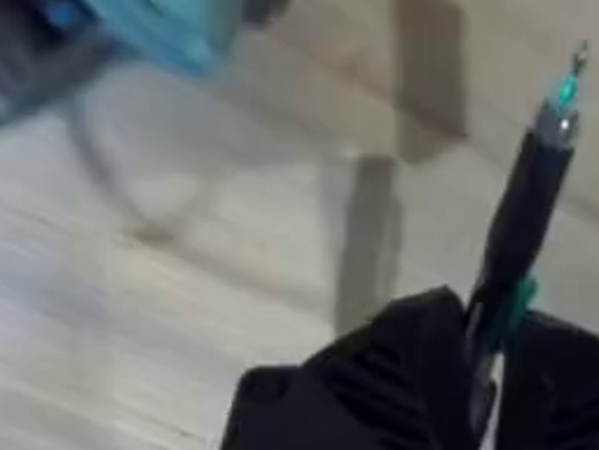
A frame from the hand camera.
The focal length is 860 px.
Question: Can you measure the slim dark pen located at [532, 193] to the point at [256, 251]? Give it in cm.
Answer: 11.6

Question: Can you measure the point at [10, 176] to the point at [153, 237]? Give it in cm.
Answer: 4.2

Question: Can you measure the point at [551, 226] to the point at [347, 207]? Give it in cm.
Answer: 6.5

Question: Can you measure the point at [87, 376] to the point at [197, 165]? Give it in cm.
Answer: 8.7

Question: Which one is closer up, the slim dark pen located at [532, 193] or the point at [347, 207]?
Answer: slim dark pen located at [532, 193]

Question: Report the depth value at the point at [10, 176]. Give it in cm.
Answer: 27.0

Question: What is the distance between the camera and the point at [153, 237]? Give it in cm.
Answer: 27.6

